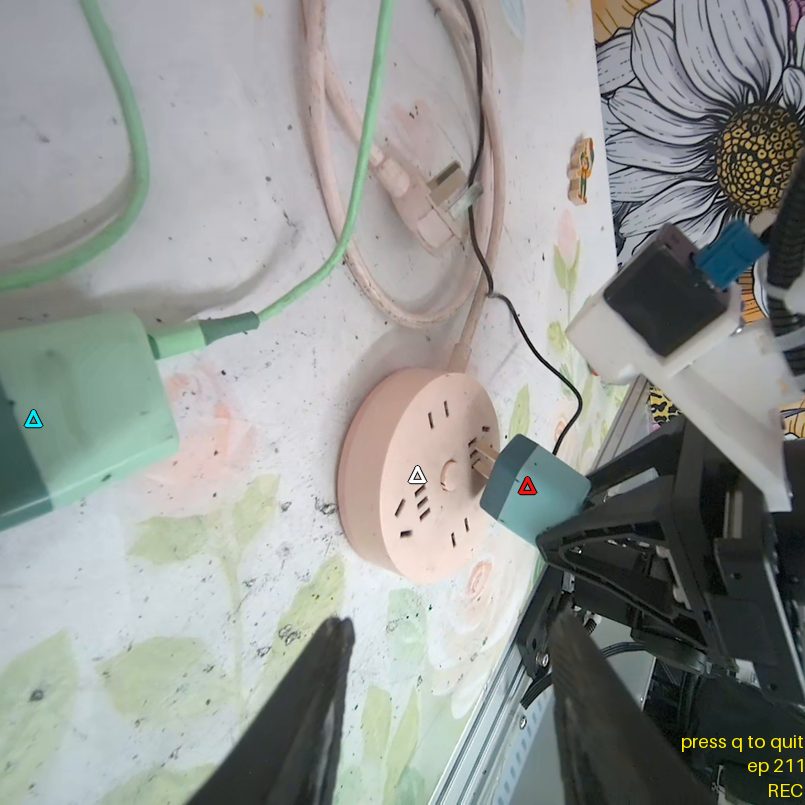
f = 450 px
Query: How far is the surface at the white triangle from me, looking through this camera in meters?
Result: 0.212 m
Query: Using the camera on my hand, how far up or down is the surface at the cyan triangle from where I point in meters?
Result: Up: 0.035 m
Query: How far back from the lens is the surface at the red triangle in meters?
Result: 0.226 m
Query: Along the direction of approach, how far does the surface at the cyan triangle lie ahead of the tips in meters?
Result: 0.031 m
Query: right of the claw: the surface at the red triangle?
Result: Yes
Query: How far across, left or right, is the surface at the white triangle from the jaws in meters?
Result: Left: 0.014 m
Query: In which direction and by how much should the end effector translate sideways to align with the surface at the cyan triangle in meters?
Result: Left: 0.096 m
